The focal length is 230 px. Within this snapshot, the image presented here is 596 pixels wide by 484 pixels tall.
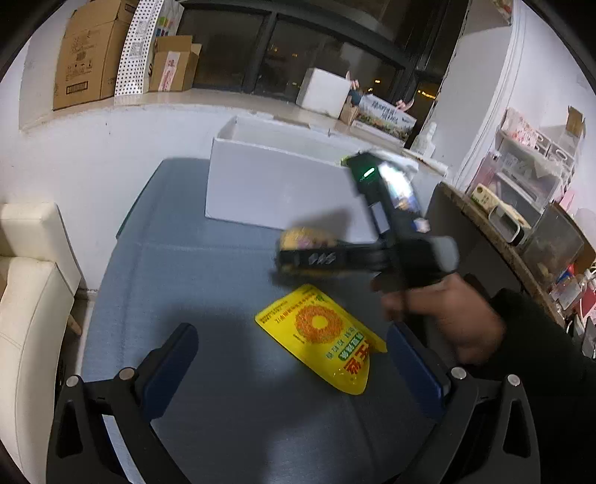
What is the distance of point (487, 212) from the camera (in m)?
0.597

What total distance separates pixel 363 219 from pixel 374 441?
302 millimetres

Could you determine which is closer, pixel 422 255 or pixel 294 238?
pixel 422 255

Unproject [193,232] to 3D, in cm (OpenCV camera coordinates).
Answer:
(-13.4, -3.4, 28.5)

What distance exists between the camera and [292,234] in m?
0.303

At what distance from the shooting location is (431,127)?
0.703 meters

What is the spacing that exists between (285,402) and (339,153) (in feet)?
1.536

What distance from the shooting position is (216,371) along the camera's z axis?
6.74 inches

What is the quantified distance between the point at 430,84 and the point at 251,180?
112.6 centimetres

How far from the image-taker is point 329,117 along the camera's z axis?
0.735 metres

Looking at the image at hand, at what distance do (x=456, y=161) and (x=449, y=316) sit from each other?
0.815 metres

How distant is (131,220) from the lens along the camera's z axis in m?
0.266

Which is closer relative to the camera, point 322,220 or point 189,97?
point 322,220

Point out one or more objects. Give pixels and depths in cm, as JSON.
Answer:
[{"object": "pack", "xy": [302, 238], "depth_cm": 29.8}, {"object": "flat yellow pouch", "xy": [328, 339], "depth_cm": 21.0}, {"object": "white box", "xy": [276, 190], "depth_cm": 29.7}]

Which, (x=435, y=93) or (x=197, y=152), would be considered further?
(x=435, y=93)

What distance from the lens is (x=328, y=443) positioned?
14.7 centimetres

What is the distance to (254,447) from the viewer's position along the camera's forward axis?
0.431ft

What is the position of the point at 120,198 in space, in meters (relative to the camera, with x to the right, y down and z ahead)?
(-0.453, -0.156, 0.456)
